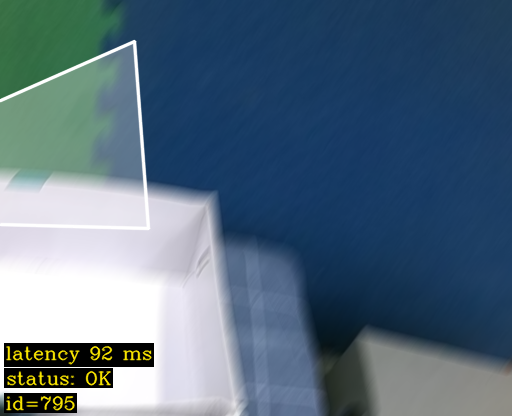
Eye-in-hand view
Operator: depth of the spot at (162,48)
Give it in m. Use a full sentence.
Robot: The z-distance from the camera to the spot at (162,48) is 0.411 m.
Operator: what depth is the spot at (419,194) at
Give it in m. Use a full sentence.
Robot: The spot at (419,194) has a depth from the camera of 0.511 m.
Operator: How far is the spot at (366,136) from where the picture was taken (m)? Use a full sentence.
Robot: The spot at (366,136) has a depth from the camera of 0.471 m.
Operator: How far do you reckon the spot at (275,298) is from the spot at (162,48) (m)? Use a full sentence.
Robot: The Euclidean distance from the spot at (275,298) to the spot at (162,48) measures 0.332 m.
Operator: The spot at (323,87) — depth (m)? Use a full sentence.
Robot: By my estimate, the spot at (323,87) is 0.440 m from the camera.
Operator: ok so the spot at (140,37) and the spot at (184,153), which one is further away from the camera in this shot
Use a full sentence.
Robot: Between the spot at (184,153) and the spot at (140,37), the one that lies farther from the camera is the spot at (184,153).
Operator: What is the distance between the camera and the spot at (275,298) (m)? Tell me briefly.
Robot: The depth of the spot at (275,298) is 0.436 m.
